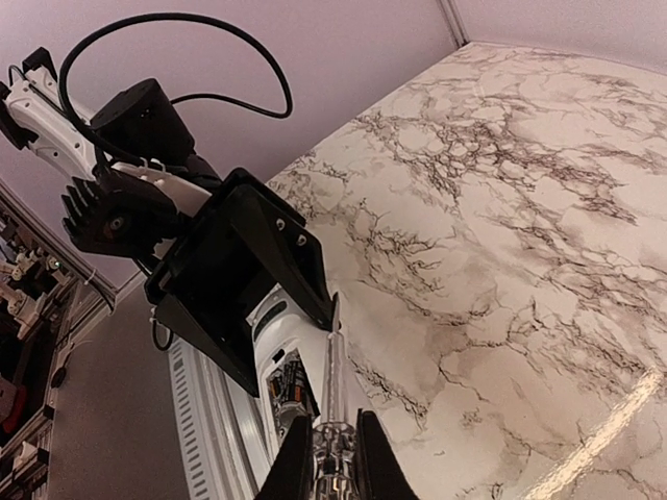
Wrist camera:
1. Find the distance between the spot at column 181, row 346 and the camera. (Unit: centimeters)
47 cm.
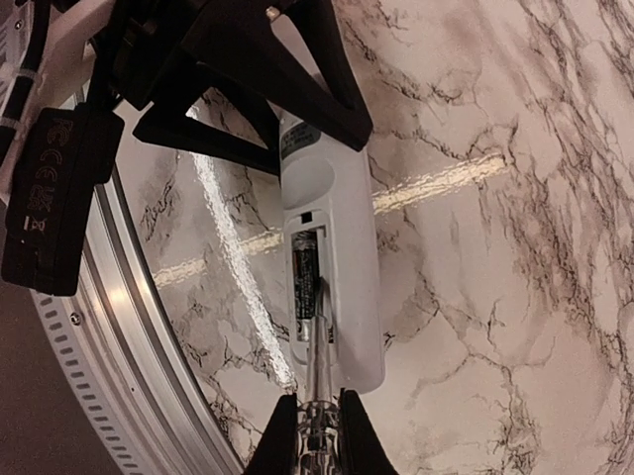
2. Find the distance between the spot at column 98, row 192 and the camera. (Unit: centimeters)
20 cm.
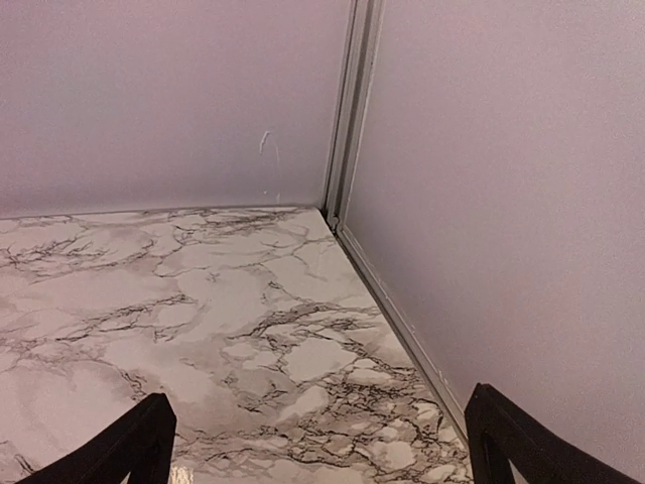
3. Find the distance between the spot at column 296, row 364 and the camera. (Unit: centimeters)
25 cm.
